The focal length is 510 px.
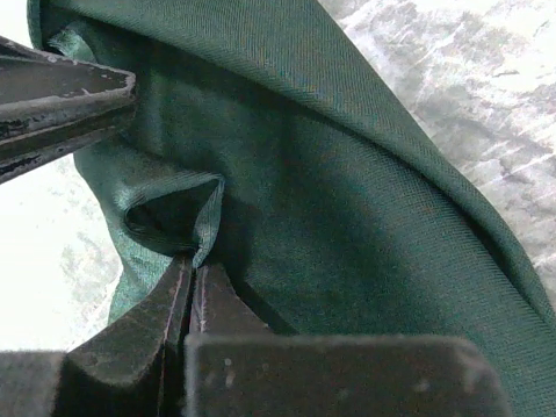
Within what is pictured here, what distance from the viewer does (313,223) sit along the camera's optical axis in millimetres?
133

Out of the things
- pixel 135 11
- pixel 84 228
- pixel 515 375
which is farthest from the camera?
pixel 84 228

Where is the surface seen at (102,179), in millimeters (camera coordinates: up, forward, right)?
(9, 150, -54)

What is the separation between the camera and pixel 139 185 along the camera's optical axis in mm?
140

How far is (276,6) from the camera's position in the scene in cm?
12.8

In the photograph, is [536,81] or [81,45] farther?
[81,45]

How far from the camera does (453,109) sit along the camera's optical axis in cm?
12.0

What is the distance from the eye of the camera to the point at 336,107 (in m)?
0.120

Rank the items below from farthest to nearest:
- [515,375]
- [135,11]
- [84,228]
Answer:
[84,228] > [135,11] > [515,375]

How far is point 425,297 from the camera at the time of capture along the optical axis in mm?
116

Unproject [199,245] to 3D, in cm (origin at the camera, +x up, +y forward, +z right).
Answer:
(-1.1, 14.5, -2.3)

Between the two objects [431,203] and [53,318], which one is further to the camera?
[53,318]

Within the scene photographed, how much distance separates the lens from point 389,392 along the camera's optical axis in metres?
0.033

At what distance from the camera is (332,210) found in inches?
5.06

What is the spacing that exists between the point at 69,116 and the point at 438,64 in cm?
8.6

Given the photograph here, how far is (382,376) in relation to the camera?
0.033m

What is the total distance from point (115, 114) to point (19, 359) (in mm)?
95

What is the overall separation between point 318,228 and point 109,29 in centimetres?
8.8

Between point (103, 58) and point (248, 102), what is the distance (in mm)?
50

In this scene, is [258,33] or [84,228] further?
[84,228]

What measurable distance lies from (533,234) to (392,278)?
30mm

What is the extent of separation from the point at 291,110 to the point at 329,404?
107mm

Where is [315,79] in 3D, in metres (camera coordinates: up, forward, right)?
(0.031, 0.122, 0.009)
